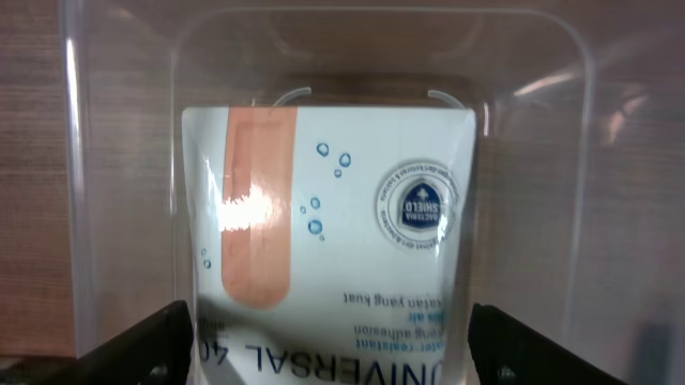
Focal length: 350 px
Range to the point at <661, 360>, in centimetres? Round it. The range from the camera to the point at <661, 360> is 17 centimetres.
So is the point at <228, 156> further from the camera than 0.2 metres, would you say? no
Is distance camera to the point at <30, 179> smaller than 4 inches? no
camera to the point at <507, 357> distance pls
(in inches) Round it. The camera sees the point at <507, 357> at a depth of 3 inches.
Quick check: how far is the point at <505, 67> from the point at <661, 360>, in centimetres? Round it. A string stretched from the point at <505, 67> to the point at <661, 360> would measure 17 centimetres.
